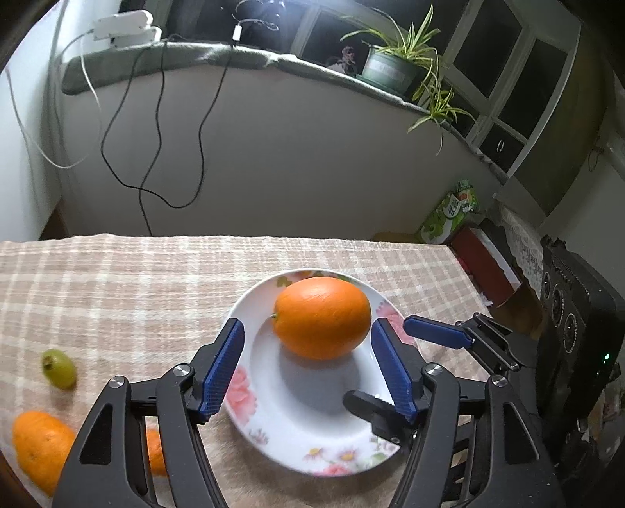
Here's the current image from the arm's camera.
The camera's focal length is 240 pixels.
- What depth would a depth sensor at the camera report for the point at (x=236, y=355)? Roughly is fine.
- 10 cm
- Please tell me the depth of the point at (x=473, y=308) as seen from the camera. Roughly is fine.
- 33 cm
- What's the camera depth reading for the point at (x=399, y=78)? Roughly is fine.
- 44 cm
